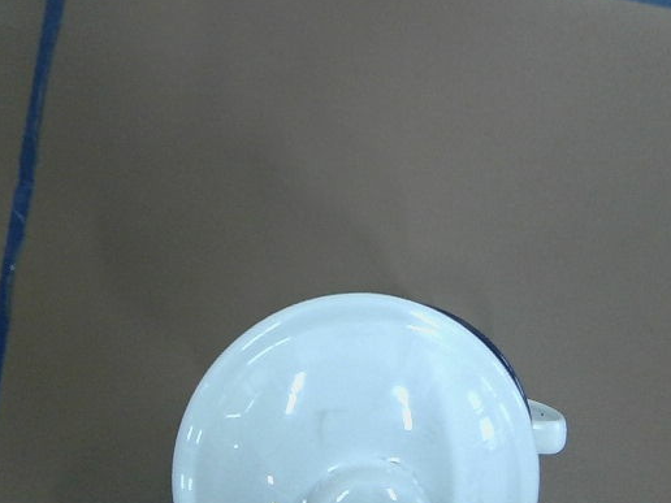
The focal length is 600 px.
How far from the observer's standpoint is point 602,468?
1.102ft

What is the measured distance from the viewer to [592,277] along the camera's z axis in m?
0.332

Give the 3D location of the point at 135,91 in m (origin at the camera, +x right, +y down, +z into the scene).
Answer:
(-0.108, -0.087, 0.323)

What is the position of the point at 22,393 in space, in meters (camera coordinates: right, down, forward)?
(-0.170, 0.077, 0.327)

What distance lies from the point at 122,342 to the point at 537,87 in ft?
0.868

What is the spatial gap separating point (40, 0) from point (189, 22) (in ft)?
0.266

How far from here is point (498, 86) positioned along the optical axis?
1.072ft

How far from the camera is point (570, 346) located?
33.3 centimetres

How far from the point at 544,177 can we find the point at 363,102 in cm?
10.7

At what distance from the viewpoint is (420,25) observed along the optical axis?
32.5 cm

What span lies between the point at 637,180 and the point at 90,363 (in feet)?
1.031

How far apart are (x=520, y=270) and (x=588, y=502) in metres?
0.133

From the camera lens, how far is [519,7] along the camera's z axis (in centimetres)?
32.5

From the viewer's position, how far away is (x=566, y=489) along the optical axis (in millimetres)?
336

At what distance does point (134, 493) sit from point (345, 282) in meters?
0.162

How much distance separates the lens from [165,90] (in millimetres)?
323

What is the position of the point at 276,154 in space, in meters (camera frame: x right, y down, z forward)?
(-0.032, -0.053, 0.326)

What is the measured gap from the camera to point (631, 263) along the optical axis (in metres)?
0.332
